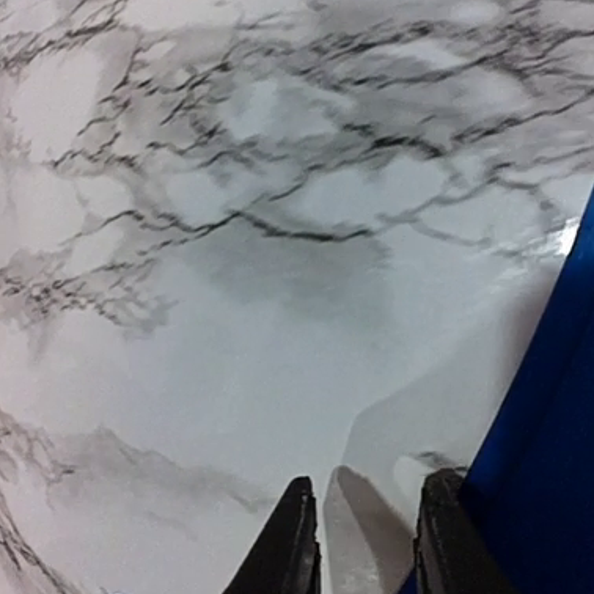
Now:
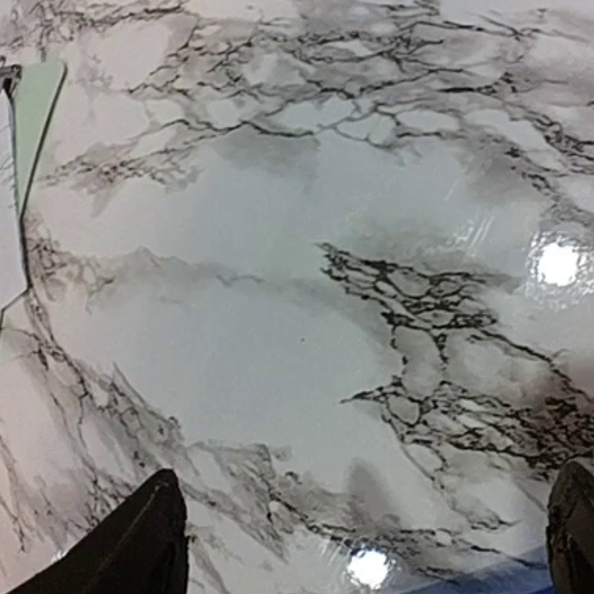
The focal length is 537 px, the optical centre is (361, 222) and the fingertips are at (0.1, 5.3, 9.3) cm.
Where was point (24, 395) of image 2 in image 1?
[3, 592]
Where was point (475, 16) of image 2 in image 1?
out of view
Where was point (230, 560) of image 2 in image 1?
out of view
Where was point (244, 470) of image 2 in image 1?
out of view
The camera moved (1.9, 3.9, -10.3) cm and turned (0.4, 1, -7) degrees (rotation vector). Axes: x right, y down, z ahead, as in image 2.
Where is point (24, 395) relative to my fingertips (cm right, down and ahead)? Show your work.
In image 1: (3, 592)
Lens distortion: too large to triangulate
Depth ≈ 25.1 cm
Right of the camera ≈ -19.0 cm
Down from the camera ≈ 9.7 cm
Offset = (right, down, depth) − fingertips = (-19.0, 9.7, 25.1) − (0.1, 5.3, 9.3) = (-19.1, 4.4, 15.8) cm
Would closing now pinch that exact spot? no
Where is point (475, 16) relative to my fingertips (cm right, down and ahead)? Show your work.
In image 1: out of view, so can't triangulate
Depth ≈ 19.8 cm
Right of the camera ≈ 4.5 cm
Down from the camera ≈ -8.1 cm
Offset = (right, down, depth) − fingertips = (4.5, -8.1, 19.8) − (0.1, 5.3, 9.3) = (4.4, -13.4, 10.5) cm
Would closing now pinch that exact spot? no
